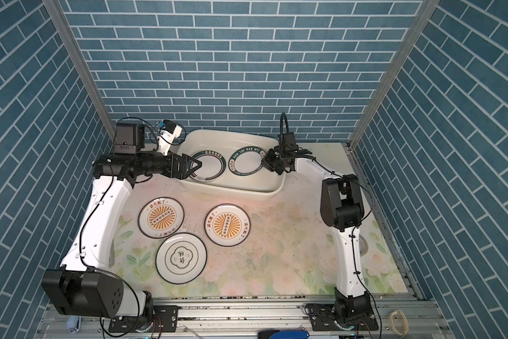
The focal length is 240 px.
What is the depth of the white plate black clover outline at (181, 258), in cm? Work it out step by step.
True span ≈ 18.3 cm
Edge pixels: (155, 258), (207, 258)
Span in pixels = 207 - 155 = 52 px
Distance = focal length * true span / span in pixels = 240 * 18.3 / 52 = 84.5 cm
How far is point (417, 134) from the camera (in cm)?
84.8
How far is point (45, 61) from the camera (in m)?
0.769
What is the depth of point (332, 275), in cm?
83.8
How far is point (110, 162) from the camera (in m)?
0.511
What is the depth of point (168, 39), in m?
0.877
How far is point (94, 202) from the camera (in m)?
0.464
